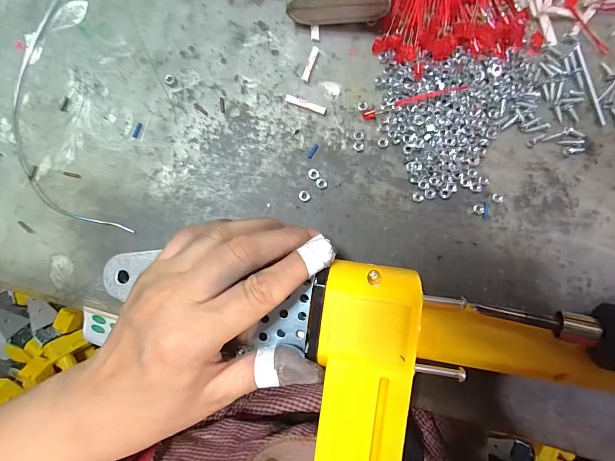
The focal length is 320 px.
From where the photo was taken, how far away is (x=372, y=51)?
0.212 m

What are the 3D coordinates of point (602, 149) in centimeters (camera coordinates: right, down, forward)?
(19.5, -5.3, 21.0)

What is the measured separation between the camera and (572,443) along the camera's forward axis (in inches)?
8.04

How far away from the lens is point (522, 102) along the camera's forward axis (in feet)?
0.682

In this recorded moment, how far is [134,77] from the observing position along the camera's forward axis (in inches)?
8.38

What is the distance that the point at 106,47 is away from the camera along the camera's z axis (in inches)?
8.39

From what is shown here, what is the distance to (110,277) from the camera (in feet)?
0.645

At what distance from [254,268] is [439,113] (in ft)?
0.504

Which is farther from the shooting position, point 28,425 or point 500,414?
point 500,414

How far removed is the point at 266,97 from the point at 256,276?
12.6cm

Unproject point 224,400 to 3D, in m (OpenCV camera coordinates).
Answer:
(-0.042, 0.086, 0.161)

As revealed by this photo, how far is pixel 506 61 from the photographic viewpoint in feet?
0.681

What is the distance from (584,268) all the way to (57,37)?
1.253ft

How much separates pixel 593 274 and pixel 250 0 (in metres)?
0.291

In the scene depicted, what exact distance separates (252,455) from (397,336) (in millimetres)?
138

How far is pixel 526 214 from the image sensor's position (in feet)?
0.688

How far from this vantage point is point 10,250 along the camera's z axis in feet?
0.692

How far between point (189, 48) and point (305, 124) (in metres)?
0.094

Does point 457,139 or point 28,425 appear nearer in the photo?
point 28,425

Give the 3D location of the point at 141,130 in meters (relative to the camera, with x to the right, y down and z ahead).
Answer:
(-0.111, -0.067, 0.212)

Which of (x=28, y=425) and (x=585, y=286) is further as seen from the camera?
(x=585, y=286)
